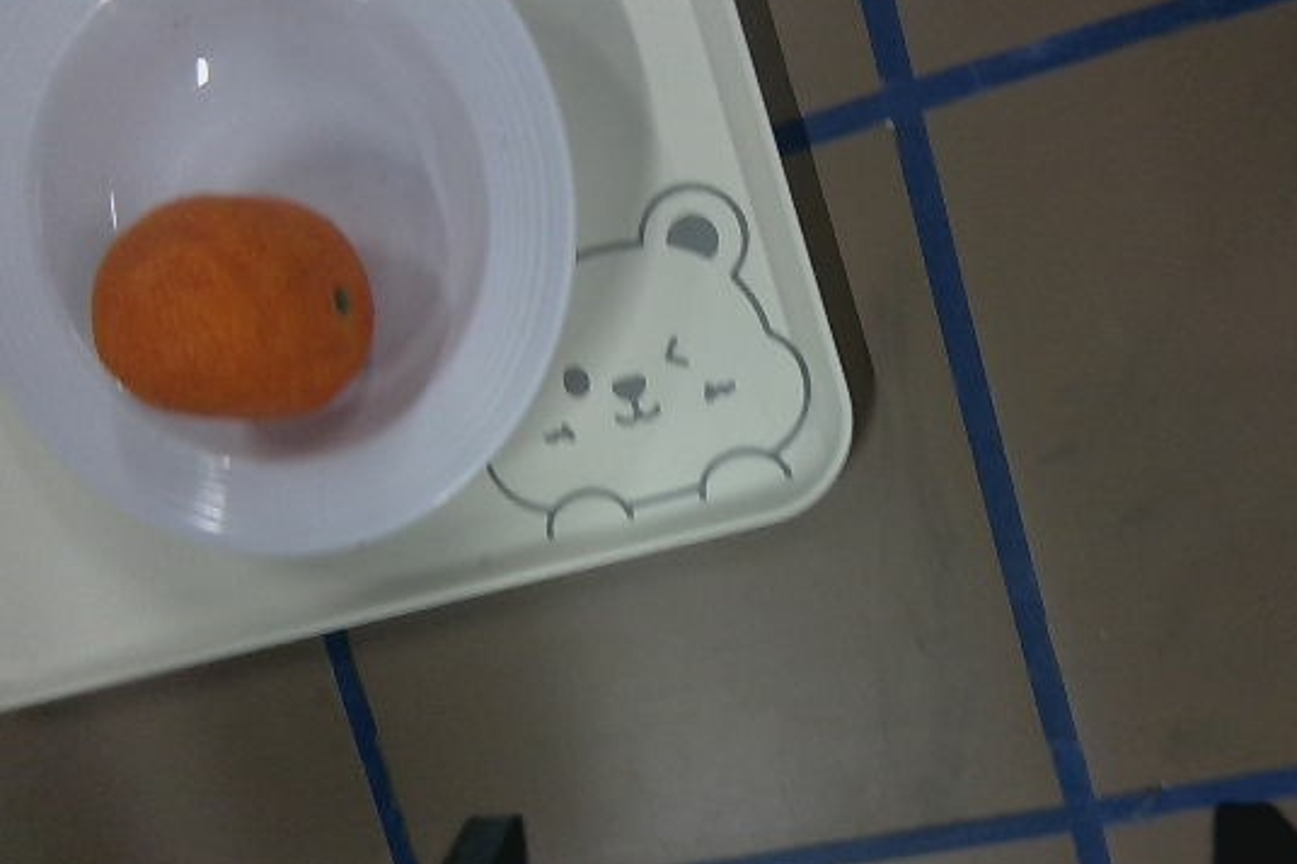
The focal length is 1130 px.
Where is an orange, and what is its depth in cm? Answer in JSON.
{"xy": [233, 310], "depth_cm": 31.2}
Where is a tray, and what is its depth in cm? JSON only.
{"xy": [690, 417], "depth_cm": 36.7}
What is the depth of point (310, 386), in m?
0.34
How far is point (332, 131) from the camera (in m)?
0.37
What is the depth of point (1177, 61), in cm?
32.3
